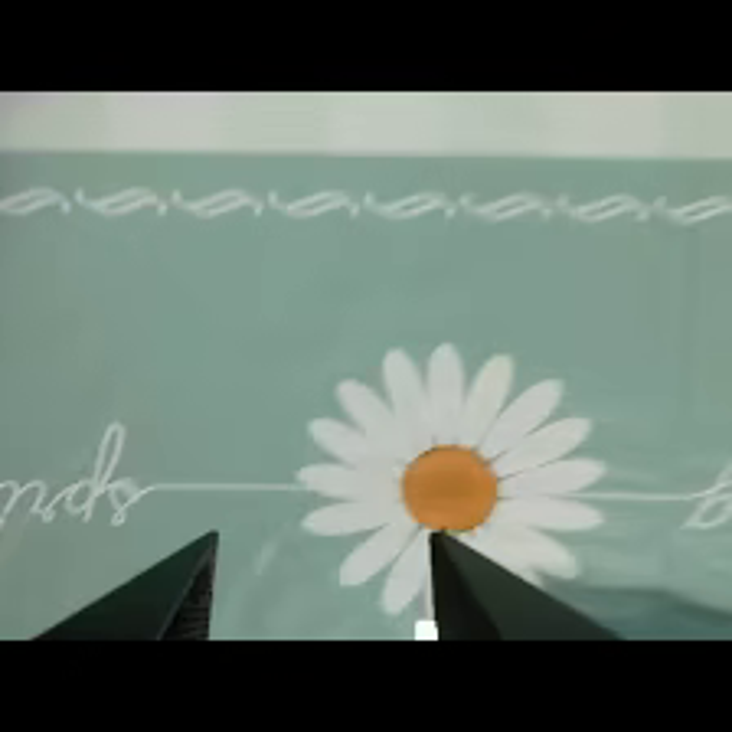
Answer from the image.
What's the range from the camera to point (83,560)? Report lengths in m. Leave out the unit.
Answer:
0.316
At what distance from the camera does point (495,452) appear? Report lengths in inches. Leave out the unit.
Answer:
11.8
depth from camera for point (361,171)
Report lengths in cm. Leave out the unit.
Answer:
27.7
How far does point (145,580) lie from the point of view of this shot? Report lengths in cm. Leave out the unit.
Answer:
15.9
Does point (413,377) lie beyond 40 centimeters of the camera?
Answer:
nope
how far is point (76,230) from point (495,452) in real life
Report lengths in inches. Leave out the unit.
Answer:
7.2
